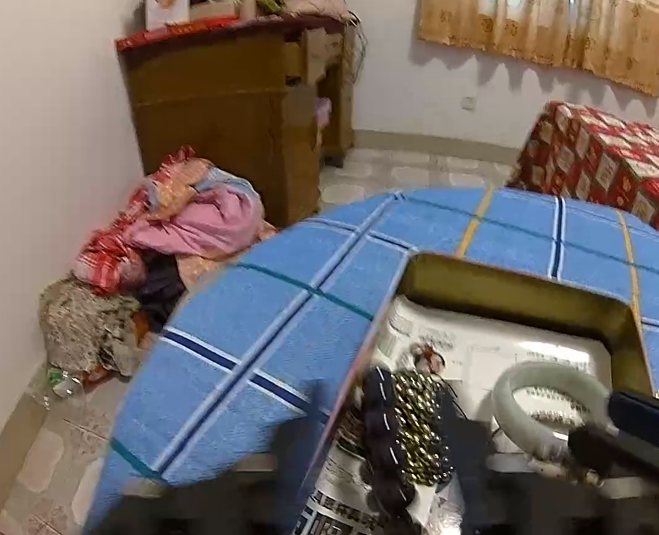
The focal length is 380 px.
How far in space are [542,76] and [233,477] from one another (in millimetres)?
2273

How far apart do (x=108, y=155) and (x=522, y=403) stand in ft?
4.133

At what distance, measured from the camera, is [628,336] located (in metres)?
0.165

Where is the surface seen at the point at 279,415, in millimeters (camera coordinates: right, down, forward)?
(-26, 72, 173)

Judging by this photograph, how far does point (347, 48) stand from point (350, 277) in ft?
5.851

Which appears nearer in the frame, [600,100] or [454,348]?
[454,348]

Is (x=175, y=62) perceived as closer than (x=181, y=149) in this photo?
Yes

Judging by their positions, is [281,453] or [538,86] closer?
[281,453]

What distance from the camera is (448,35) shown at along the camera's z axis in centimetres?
163.2

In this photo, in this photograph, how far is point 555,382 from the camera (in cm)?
18.0

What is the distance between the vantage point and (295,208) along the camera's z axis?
1281 mm

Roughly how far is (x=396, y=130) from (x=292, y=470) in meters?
2.242

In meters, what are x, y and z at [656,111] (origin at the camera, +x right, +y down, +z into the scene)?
(1.905, -1.007, 1.484)

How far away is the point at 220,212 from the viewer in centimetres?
104.8

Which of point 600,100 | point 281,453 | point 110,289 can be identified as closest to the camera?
point 281,453

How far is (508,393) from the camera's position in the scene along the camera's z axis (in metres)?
0.161

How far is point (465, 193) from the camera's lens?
36.2 cm

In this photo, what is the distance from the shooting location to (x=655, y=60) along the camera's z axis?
1.269 m

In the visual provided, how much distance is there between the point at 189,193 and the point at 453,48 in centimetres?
158.8

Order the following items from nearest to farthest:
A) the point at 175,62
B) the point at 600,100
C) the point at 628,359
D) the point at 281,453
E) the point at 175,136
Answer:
the point at 281,453
the point at 628,359
the point at 175,62
the point at 175,136
the point at 600,100

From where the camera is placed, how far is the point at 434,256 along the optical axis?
0.220m

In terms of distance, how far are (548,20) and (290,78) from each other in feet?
4.877

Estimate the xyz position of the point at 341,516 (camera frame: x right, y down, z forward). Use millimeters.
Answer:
(2, 103, 133)
